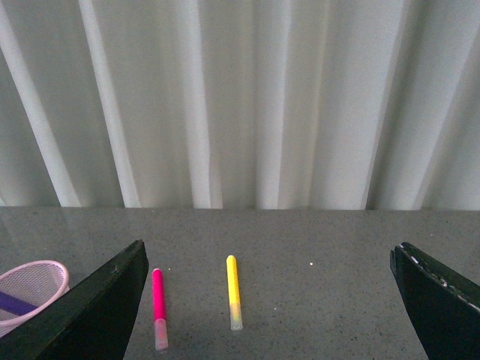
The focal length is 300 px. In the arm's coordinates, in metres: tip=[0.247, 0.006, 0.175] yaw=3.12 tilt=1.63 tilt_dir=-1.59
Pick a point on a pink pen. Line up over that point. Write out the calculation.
Pink pen: pixel (157, 277)
Spot straight below the gripper: below the picture
Offset right in the picture ~ -0.147 m
Offset up in the picture ~ 0.273 m
Picture right, in the arm's axes = (cos(yaw), sin(yaw)) = (cos(3.12), sin(3.12)) = (-1.000, 0.022)
Picture up, in the arm's axes = (-sin(yaw), cos(yaw)) = (-0.022, -1.000)
Move = offset right * picture right + offset up * picture up = -0.147 * (-1.000, 0.022) + 0.273 * (-0.022, -1.000) = (0.141, -0.276) m
Goal = tip + move = (0.247, 0.006) + (0.141, -0.276) = (0.388, -0.270) m
Length of the move = sqrt(0.141**2 + (-0.276)**2) = 0.310 m
Lined up to begin with (within 0.02 m)? 0.310 >= 0.02, so no
